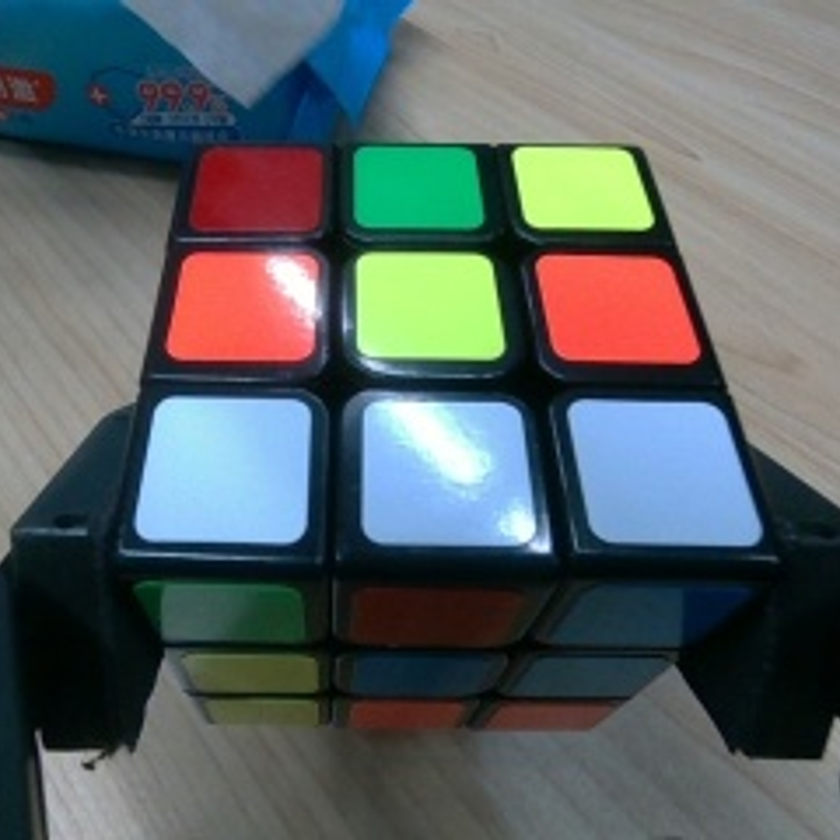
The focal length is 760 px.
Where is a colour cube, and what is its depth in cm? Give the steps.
Position in the image: (446, 526)
Opposite edges: (134, 437), (740, 437)
Apparent size = 740 − 134 = 606 px
True size ≈ 4.8 cm
Depth = focal length × true size ÷ apparent size = 760 × 4.8 ÷ 606 = 6.0 cm
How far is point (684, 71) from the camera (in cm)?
29.2
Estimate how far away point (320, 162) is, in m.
0.078
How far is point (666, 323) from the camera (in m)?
0.067
